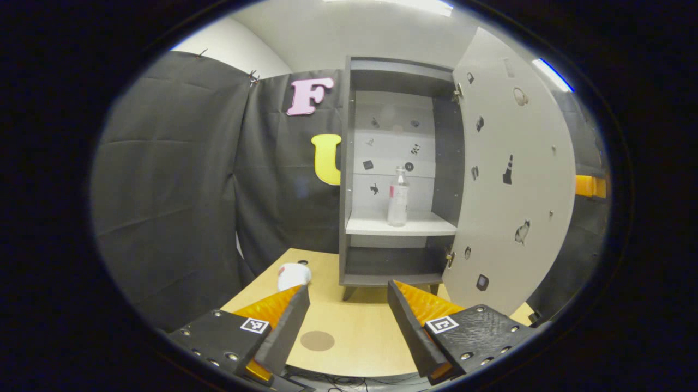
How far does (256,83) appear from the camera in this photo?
2.750 feet

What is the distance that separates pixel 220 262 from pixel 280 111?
108.9 cm

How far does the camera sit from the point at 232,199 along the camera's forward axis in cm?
88.7

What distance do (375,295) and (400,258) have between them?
20.7 cm

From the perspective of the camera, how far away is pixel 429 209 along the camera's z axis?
2.346 feet

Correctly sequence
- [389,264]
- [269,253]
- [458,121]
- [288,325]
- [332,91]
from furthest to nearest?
[269,253] → [332,91] → [389,264] → [458,121] → [288,325]

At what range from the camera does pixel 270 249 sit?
1.01m

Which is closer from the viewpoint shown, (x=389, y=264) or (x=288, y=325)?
(x=288, y=325)

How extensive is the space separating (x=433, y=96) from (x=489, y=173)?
54.2cm

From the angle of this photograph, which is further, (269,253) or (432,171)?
(269,253)

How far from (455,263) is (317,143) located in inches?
34.53

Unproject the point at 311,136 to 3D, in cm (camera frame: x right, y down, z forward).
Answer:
(-20.6, -39.3, 88.3)

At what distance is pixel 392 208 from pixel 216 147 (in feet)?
3.27

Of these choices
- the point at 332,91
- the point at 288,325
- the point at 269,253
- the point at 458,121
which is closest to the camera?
the point at 288,325

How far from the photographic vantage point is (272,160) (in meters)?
0.93

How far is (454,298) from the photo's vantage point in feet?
1.22

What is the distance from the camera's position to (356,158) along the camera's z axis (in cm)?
71.1

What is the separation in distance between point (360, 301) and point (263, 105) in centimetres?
132.8

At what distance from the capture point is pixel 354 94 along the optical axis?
0.54 metres

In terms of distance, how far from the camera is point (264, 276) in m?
0.70

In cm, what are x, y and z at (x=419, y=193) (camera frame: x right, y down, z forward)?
(30.4, -3.1, 70.8)

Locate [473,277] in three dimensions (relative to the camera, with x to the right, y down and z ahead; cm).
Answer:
(32.0, 22.8, 31.8)
